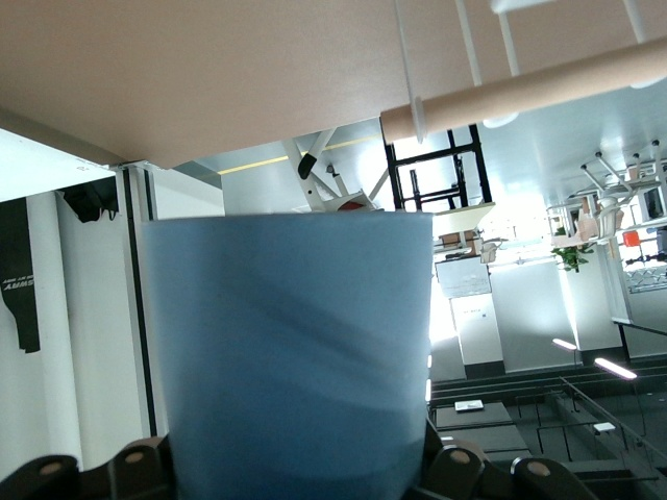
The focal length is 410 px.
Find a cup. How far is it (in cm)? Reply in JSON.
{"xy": [290, 355], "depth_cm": 11.4}
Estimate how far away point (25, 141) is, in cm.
47.1
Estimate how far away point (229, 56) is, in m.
0.370
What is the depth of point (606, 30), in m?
0.428
